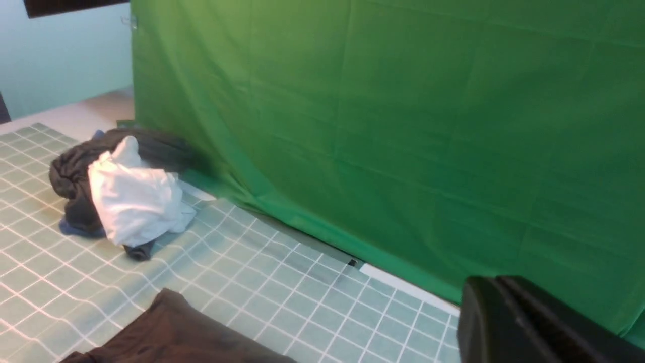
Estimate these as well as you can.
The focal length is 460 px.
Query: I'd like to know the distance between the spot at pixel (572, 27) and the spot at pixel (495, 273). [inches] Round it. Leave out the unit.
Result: 15
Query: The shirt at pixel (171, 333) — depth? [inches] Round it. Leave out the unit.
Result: 26
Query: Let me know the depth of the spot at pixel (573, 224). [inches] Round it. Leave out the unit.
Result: 25
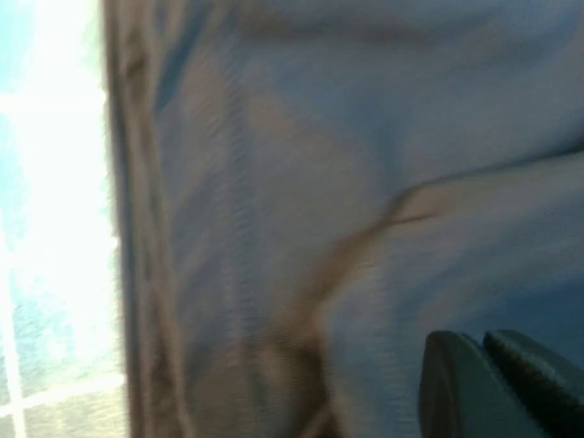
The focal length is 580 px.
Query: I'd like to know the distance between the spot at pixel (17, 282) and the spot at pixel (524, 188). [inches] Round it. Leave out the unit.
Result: 6
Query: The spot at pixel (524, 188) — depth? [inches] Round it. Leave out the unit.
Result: 7
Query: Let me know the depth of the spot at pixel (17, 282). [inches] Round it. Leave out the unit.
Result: 6
